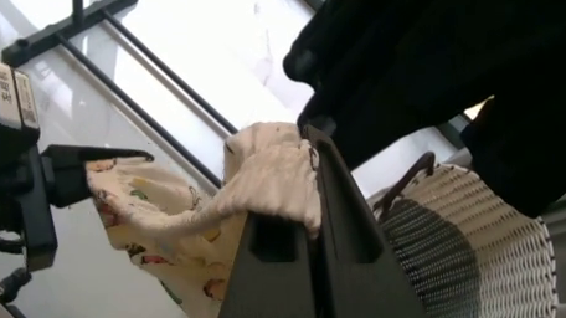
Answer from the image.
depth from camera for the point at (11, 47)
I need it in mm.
889 mm.

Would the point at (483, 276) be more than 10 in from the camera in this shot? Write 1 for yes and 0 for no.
1

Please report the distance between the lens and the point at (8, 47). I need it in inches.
The depth is 34.9 in.

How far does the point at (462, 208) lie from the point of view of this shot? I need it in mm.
About 839 mm.

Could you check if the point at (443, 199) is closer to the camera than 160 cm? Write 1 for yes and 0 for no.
1

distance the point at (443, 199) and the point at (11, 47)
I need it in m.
Just about 1.008 m.

